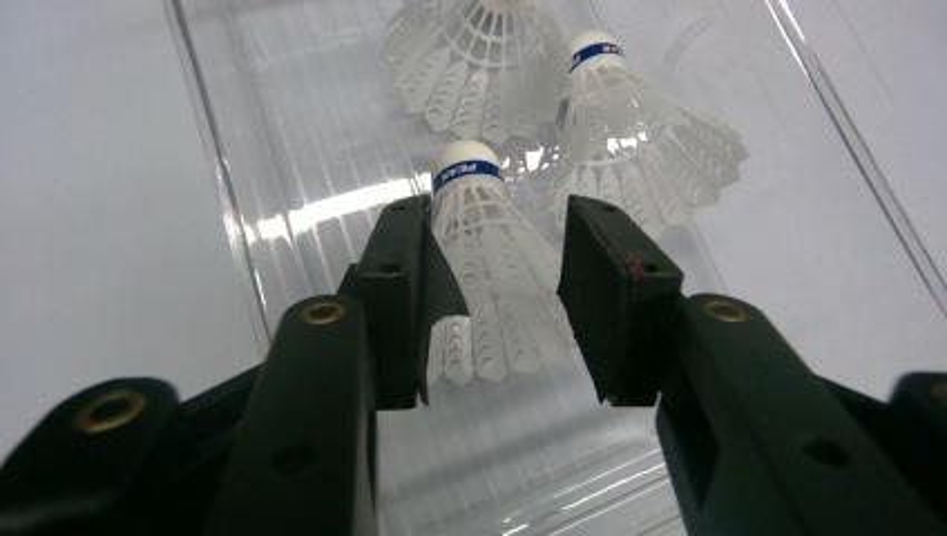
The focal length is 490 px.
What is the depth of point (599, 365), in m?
0.093
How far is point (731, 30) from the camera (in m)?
0.226
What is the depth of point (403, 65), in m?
0.178
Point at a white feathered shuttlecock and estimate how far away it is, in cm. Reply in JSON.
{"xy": [474, 50], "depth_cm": 19.5}
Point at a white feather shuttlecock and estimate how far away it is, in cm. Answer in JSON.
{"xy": [514, 336], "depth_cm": 16.8}
